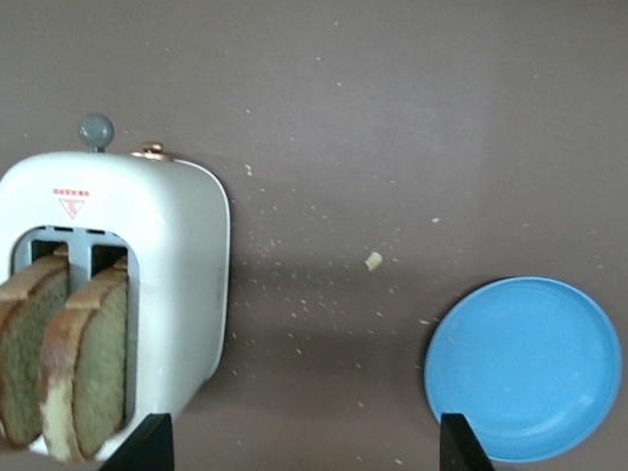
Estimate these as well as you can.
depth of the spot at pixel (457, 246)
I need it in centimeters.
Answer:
45.8
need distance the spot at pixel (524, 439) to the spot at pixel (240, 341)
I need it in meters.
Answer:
0.321
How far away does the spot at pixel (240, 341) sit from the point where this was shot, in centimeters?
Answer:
48.1
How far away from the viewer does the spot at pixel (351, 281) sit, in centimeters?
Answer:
46.8
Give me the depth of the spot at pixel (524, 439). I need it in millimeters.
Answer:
465
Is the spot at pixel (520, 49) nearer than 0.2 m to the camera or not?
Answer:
No.
